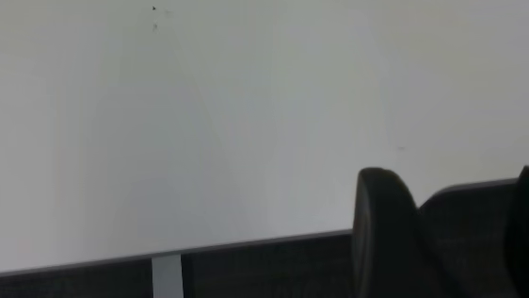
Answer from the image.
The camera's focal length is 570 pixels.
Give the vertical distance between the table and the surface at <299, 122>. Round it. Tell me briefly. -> The surface at <299, 122> is 0in above the table.
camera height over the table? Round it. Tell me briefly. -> The lens's height over the table is 19in.
